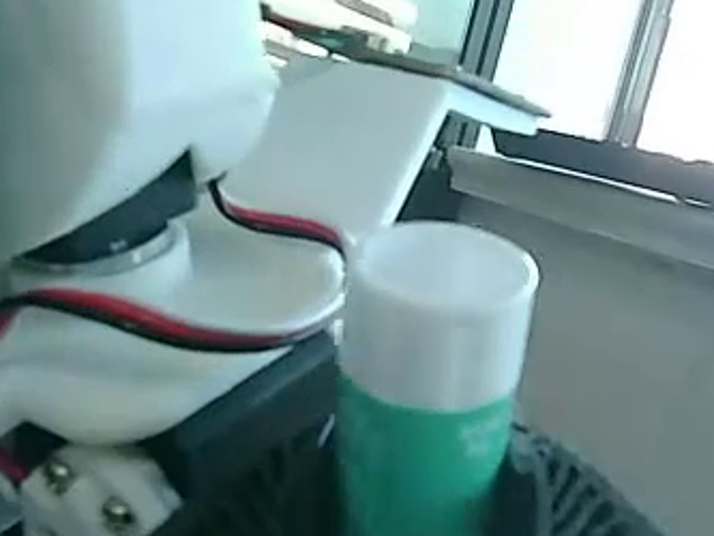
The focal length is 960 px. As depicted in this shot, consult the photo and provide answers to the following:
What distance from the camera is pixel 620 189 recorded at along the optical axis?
1.831 ft

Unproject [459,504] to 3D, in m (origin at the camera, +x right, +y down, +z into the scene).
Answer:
(0.012, 0.028, 0.114)

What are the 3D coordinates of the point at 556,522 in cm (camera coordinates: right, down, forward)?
(2.2, 2.8, 10.4)

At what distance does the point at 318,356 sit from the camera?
14.4 cm

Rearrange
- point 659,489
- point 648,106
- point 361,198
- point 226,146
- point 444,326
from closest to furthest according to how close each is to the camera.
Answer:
point 444,326 < point 226,146 < point 361,198 < point 659,489 < point 648,106

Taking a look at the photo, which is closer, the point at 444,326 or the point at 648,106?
the point at 444,326

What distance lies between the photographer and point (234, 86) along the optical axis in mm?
129

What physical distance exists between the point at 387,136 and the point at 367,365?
68 mm

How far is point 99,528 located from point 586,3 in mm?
740

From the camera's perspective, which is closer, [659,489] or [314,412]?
[314,412]

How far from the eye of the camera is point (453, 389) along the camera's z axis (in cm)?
10.7

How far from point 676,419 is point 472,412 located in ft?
1.54

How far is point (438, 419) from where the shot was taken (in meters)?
0.11

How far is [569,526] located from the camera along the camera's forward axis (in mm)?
103

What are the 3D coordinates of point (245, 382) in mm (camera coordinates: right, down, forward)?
(-15, 16, 138)

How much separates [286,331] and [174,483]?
25 millimetres

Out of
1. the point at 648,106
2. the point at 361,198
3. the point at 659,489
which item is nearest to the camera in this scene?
the point at 361,198

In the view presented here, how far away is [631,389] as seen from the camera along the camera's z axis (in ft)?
1.87

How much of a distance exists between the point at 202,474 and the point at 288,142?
0.221ft

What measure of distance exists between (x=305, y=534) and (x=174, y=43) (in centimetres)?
6.1

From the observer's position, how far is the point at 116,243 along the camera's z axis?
14.2cm

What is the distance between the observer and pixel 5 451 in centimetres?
14.2

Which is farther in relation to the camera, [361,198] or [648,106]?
[648,106]
